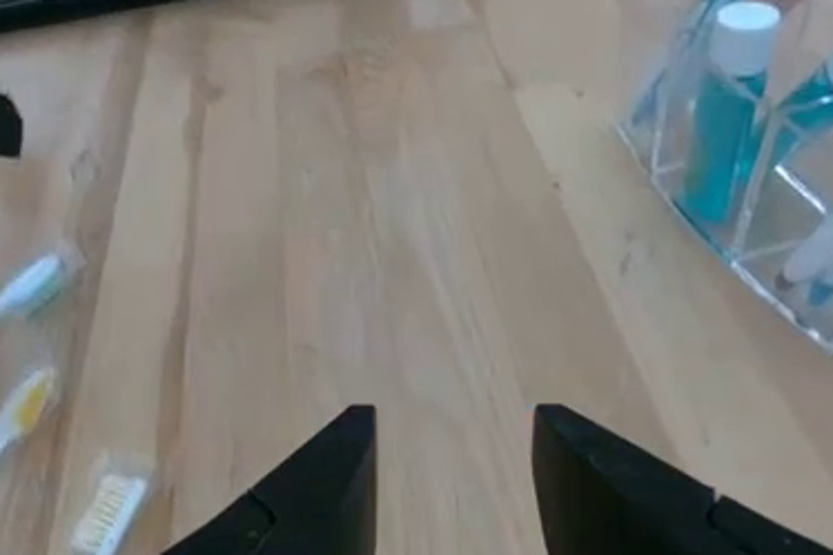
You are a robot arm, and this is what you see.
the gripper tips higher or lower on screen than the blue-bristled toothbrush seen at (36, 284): lower
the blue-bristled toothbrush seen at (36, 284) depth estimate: 35.1cm
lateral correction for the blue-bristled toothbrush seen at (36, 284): left
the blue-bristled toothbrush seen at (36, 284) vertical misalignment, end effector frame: 5.6cm down
